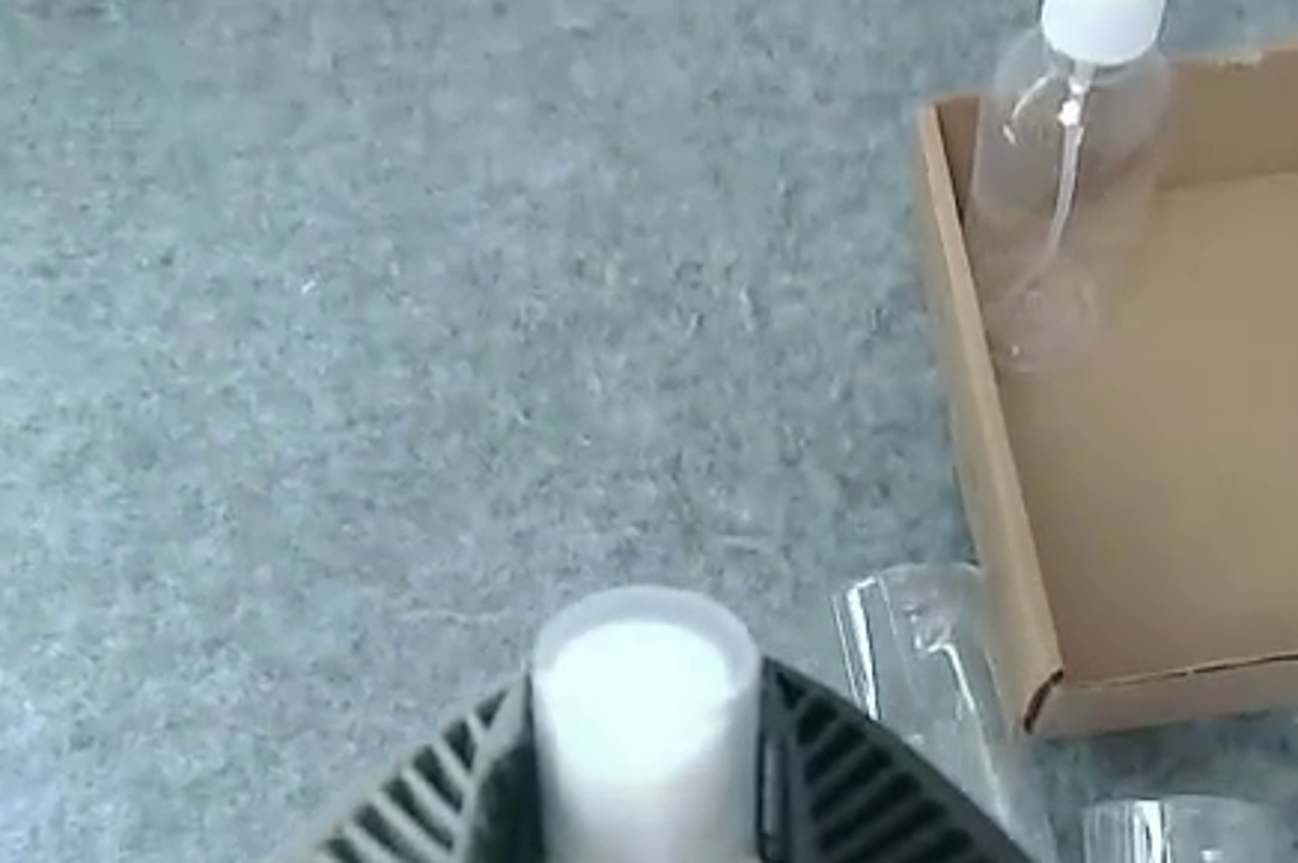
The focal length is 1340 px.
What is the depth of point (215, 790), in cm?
34.2
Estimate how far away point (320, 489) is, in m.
0.377
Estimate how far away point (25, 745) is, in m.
0.354
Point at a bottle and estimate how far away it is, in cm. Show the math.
Location: (1076, 105)
Opposite edges: (992, 84), (1165, 116)
Apparent size = √((1165 − 992)² + (116 − 84)²) = 176 px
Real size ≈ 3.8 cm
Depth = focal length × real size / apparent size = 1340 × 3.8 / 176 = 28.9 cm
